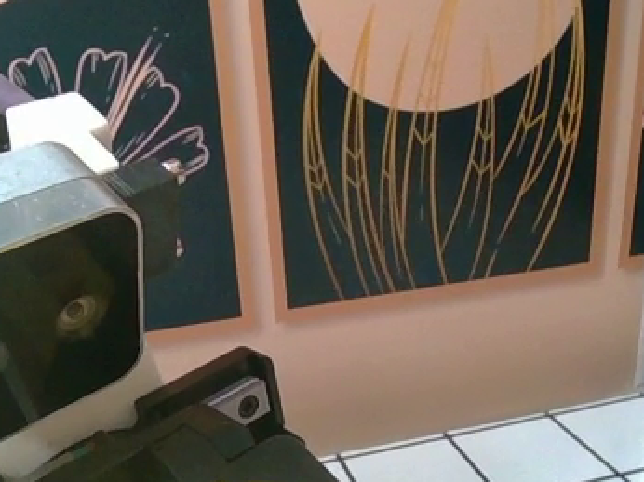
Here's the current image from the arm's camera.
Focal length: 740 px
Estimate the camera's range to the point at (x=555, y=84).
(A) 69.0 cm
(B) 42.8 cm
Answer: A
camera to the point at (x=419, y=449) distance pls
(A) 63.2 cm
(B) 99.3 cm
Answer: A
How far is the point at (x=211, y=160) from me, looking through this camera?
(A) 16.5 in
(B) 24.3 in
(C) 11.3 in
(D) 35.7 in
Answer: B
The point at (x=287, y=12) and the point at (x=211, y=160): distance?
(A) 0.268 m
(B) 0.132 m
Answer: B
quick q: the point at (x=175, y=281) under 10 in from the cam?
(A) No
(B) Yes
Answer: A
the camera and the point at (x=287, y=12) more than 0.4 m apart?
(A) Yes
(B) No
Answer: A
